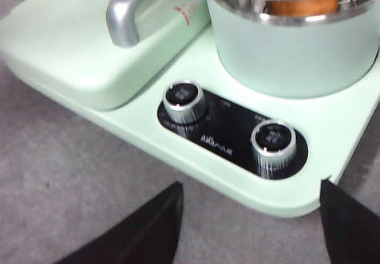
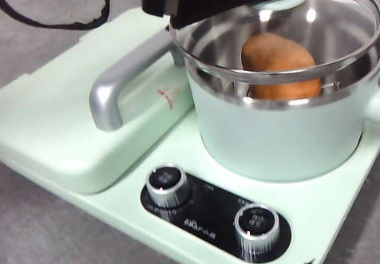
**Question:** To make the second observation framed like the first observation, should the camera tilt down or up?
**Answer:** Down

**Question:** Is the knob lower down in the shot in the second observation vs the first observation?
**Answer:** Yes

